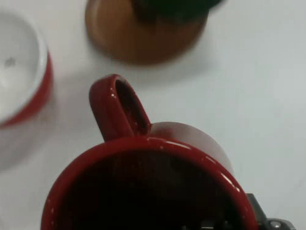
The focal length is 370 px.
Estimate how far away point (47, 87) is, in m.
0.42
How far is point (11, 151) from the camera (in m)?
0.43
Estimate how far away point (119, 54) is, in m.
0.44
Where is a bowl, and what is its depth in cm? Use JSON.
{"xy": [11, 68], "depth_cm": 43.6}
